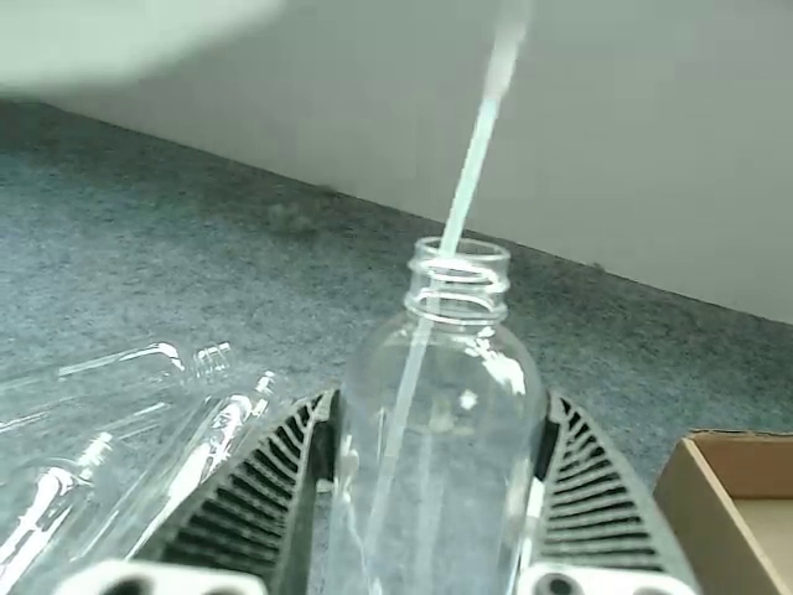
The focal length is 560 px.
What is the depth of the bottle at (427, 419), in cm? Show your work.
Actual size ≈ 4.2 cm
Edge pixels: (341, 412), (540, 429)
Apparent size = √((540 − 341)² + (429 − 412)²) = 200 px
Distance = focal length × actual size ÷ apparent size = 560 × 4.2 ÷ 200 = 11.8 cm
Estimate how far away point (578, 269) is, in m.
0.448
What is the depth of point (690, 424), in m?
0.317
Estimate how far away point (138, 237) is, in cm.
40.1
